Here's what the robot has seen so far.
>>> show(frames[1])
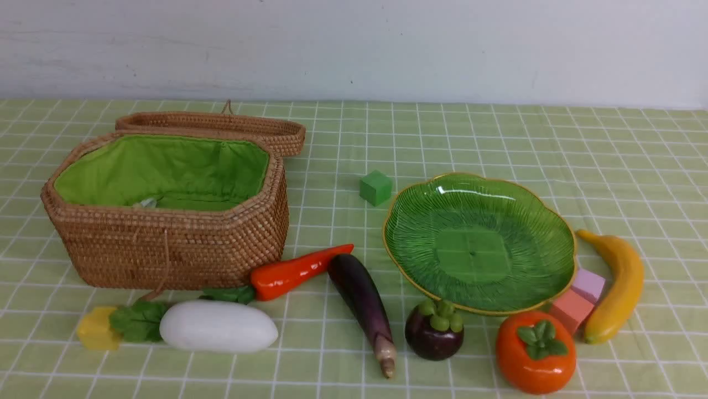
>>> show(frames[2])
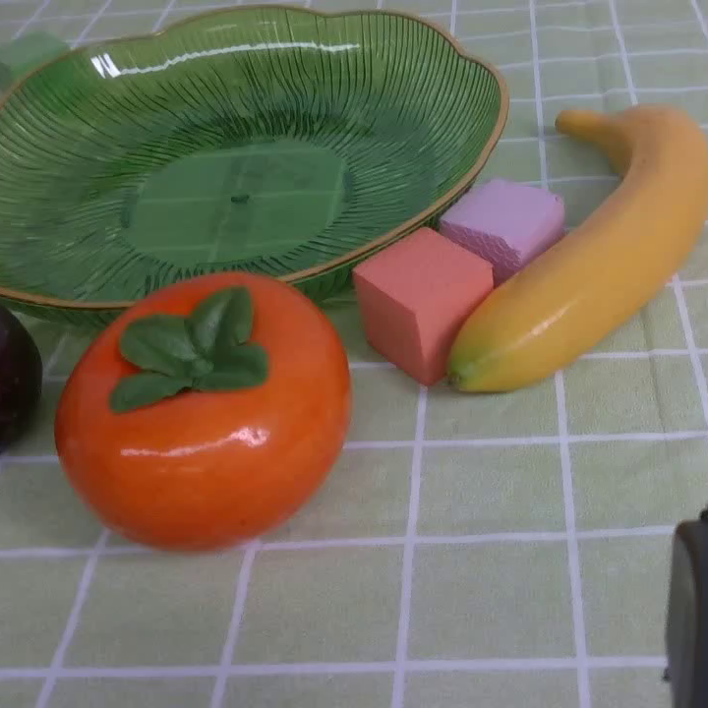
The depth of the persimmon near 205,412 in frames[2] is 23.2 cm.
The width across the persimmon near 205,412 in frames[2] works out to 8.3 cm.
